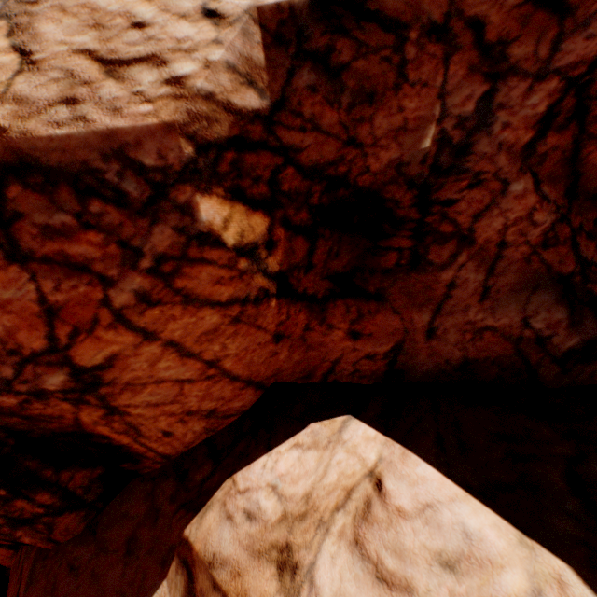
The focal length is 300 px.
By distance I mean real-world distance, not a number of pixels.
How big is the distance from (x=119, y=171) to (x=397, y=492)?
14.7 feet

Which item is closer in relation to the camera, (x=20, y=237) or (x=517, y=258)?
(x=20, y=237)

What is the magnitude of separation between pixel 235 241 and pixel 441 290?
2968mm

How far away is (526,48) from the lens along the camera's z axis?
3.93m

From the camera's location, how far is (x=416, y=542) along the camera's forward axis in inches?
108

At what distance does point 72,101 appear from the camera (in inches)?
127

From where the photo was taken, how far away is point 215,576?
11.0 feet

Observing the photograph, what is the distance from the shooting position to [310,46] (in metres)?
3.85

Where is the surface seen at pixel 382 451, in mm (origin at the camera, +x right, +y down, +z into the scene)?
(1015, 1834, 3590)

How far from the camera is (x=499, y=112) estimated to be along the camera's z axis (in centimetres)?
398

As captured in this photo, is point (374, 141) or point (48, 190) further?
point (374, 141)

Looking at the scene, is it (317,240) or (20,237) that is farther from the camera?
(317,240)

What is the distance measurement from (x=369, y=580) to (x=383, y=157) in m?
4.71

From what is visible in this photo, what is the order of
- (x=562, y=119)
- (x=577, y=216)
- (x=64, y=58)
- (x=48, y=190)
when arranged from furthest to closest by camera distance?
(x=577, y=216)
(x=562, y=119)
(x=64, y=58)
(x=48, y=190)

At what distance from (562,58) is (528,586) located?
5.85 meters

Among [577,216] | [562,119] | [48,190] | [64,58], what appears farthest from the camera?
[577,216]

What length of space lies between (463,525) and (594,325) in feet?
11.1

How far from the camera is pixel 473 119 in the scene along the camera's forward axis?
4008 mm

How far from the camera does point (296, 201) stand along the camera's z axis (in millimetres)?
4055

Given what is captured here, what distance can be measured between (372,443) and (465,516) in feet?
3.77

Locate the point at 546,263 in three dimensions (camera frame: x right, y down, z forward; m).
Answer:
(3.41, -0.48, 4.11)

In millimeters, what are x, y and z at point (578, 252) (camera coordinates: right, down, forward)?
(3888, -641, 4141)

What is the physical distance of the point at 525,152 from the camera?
4.06 metres
